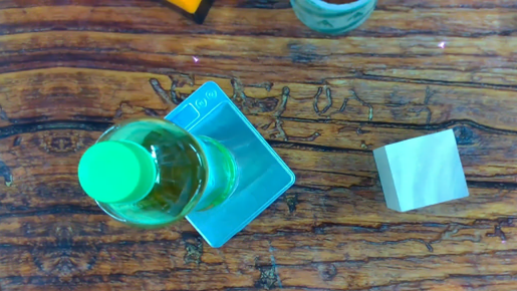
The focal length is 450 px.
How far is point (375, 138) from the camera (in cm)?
44.2
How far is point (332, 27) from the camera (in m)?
0.420
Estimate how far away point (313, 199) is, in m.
0.442
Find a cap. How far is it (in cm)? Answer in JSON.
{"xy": [116, 166], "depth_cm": 21.3}
